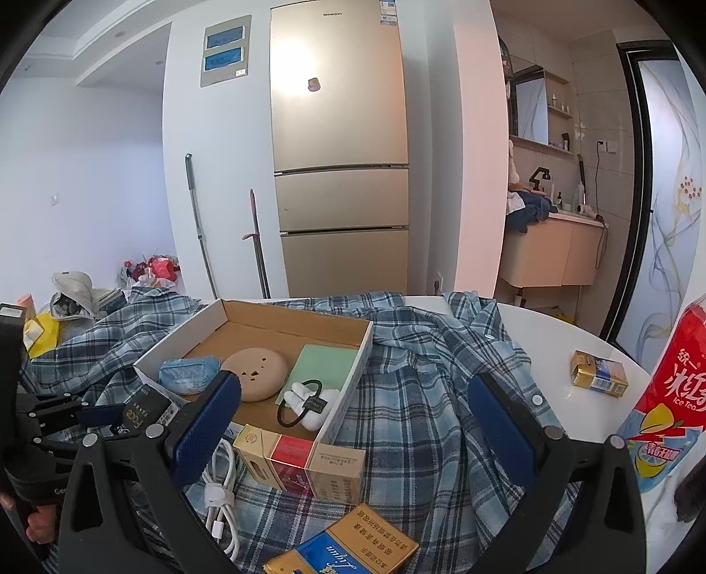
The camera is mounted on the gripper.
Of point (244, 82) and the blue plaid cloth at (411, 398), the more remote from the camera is point (244, 82).
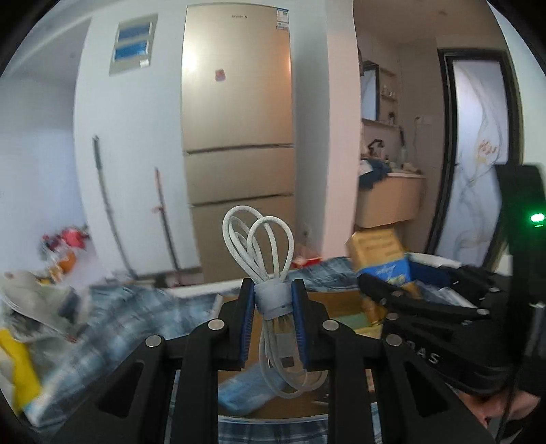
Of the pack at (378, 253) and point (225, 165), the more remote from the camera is point (225, 165).
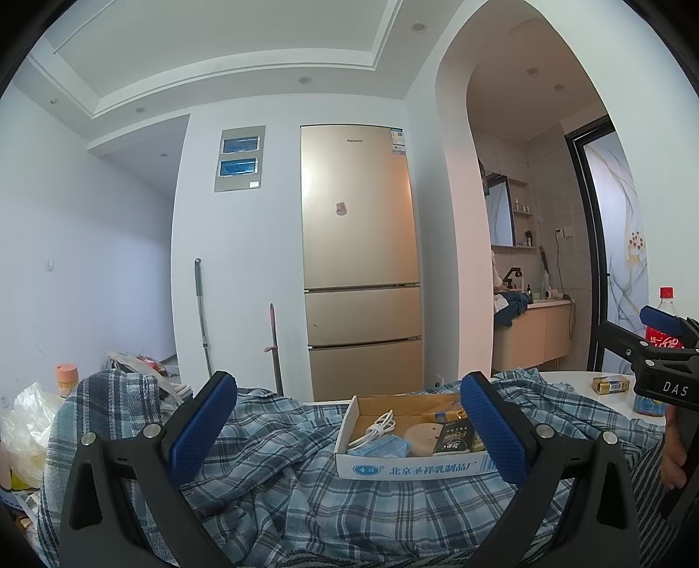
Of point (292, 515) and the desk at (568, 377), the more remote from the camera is the desk at (568, 377).
